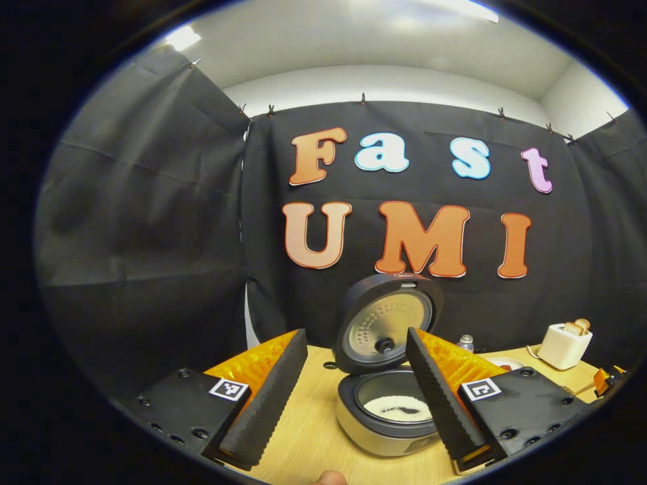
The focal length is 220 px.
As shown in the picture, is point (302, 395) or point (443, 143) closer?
point (302, 395)

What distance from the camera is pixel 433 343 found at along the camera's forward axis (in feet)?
0.36

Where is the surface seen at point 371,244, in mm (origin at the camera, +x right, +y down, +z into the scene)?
(186, 10, 818)

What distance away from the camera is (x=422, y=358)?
0.10 m

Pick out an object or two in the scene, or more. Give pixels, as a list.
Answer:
- rice cooker (387, 411)

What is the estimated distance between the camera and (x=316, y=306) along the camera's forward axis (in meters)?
0.94

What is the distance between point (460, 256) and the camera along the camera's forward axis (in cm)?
69.7

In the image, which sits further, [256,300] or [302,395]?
[256,300]

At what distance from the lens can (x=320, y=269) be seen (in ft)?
3.00

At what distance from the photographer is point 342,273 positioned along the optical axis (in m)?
0.87

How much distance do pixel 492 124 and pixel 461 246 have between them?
0.75 metres

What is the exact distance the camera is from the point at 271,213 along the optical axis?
3.497 ft

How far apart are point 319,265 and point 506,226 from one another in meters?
0.82

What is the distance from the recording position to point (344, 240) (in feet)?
2.83

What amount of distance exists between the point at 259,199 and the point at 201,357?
0.90m

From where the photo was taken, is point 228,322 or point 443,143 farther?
point 228,322

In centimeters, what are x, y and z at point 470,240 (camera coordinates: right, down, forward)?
(56.1, -1.2, 68.8)

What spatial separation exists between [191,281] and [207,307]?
0.15 meters
